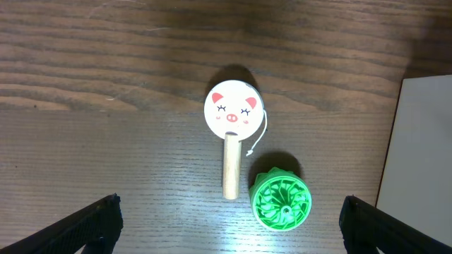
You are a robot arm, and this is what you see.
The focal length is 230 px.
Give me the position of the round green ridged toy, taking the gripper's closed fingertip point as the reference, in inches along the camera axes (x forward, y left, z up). (3.8, -1.8, -0.9)
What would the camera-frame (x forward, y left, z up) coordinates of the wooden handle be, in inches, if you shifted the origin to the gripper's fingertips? (3.8, -0.2, 0.8)
